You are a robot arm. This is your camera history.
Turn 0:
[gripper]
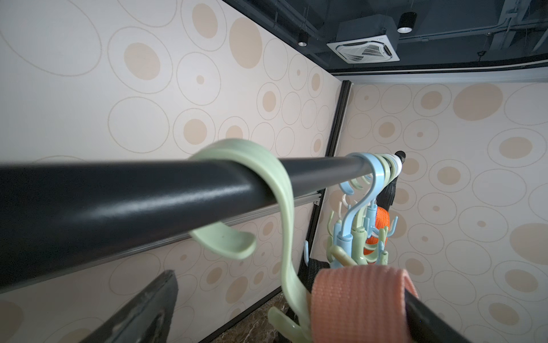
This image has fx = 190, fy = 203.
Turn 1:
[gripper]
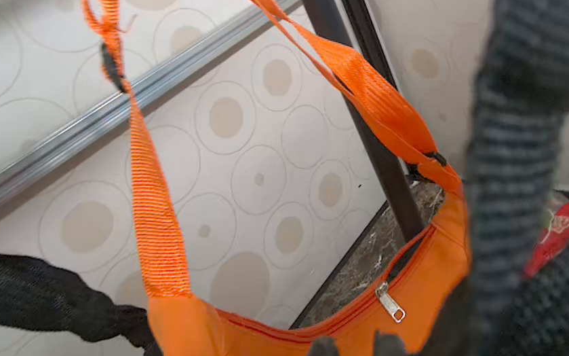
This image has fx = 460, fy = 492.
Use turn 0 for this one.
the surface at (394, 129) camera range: 75.3 centimeters
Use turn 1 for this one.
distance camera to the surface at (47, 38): 55.5 centimeters
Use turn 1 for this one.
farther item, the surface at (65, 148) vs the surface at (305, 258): the surface at (305, 258)
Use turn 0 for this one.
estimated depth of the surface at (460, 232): 63.2 centimeters
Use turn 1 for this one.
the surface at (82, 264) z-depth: 61.8 centimeters
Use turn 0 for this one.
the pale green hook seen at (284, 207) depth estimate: 7.7 centimeters
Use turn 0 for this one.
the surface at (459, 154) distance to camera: 62.3 centimeters
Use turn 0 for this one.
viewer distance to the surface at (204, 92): 45.5 centimeters
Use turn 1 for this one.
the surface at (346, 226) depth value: 88.7 centimeters
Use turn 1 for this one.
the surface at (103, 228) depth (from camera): 62.8 centimeters
